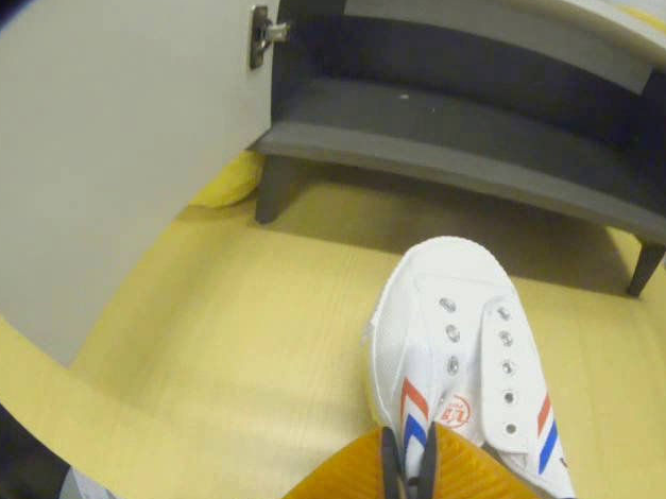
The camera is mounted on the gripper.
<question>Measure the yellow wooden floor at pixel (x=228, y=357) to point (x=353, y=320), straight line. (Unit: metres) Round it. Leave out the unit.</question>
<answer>0.08</answer>
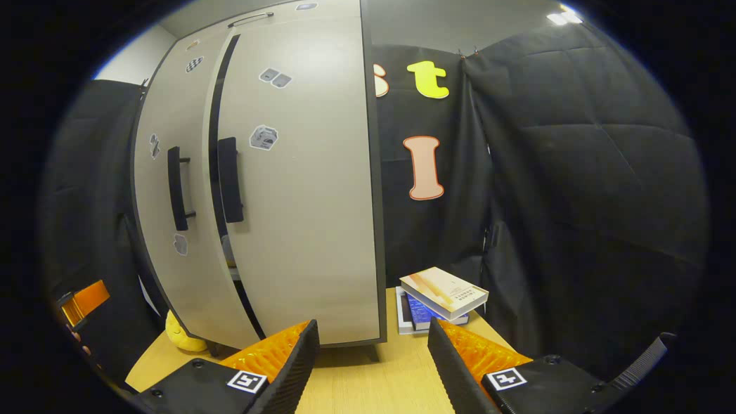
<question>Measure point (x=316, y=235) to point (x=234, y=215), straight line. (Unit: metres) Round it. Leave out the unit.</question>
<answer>0.13</answer>
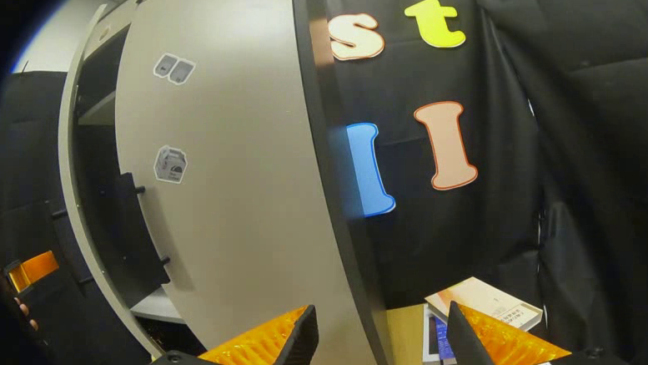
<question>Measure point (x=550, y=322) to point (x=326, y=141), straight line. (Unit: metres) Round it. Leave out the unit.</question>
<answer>1.01</answer>
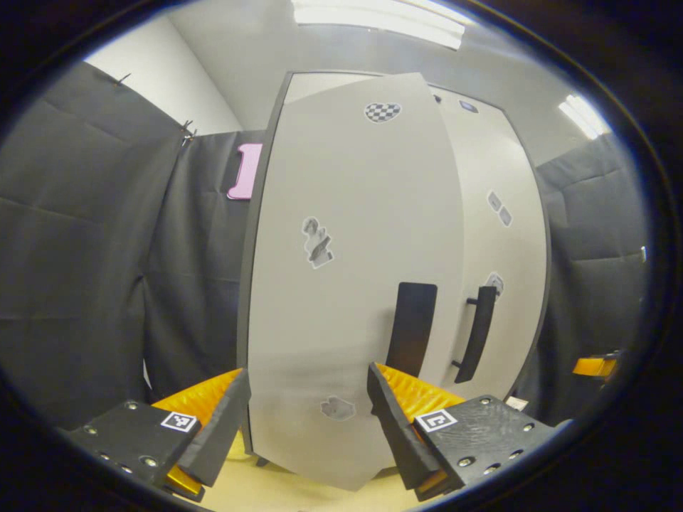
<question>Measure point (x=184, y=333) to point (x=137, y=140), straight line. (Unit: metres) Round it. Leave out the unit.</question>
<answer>1.02</answer>
